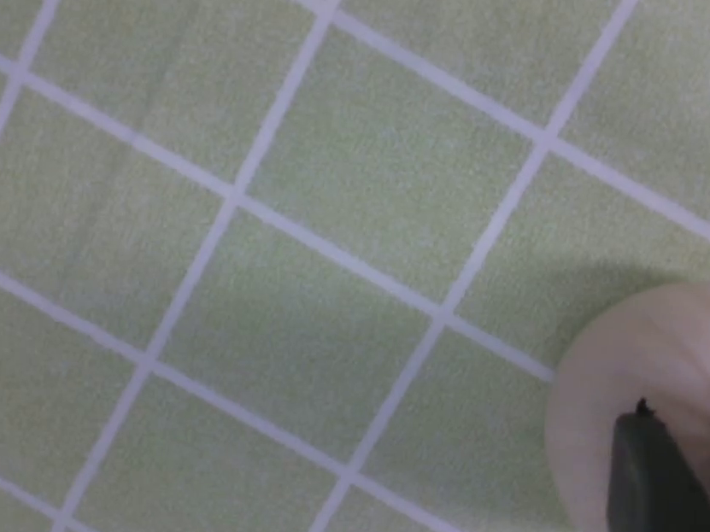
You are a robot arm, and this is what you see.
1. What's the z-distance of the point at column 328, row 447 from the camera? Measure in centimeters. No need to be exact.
16 cm or so.
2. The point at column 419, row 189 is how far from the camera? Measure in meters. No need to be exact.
Its depth is about 0.15 m.
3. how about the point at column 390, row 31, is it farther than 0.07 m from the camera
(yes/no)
Yes
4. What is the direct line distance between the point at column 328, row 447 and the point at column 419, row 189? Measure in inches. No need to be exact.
2 in or so.
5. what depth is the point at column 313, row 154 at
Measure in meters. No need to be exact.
Roughly 0.15 m from the viewpoint.
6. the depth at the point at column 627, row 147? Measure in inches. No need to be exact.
I'd estimate 6 in.
